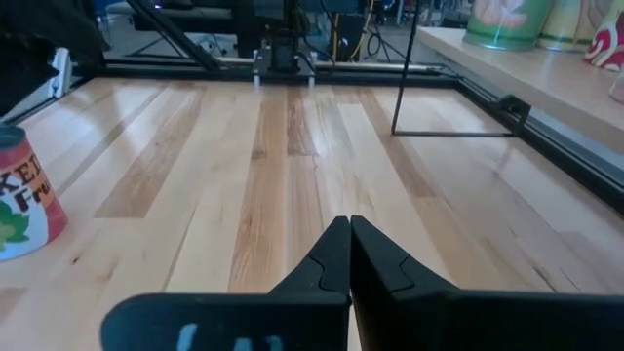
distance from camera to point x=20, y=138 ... 229 mm
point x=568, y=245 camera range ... 293 mm
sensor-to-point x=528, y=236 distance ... 300 mm
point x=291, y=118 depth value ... 494 mm
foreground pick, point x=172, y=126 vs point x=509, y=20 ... point x=509, y=20
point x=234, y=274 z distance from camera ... 243 mm
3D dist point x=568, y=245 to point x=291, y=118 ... 377 mm
